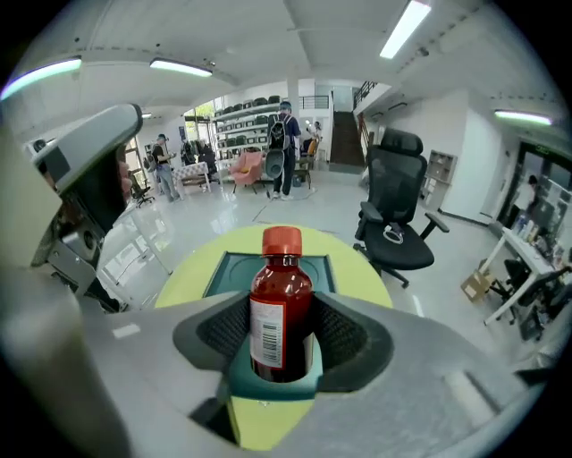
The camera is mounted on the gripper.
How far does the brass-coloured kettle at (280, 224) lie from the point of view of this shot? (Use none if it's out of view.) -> none
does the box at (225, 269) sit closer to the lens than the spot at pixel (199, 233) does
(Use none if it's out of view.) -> Yes
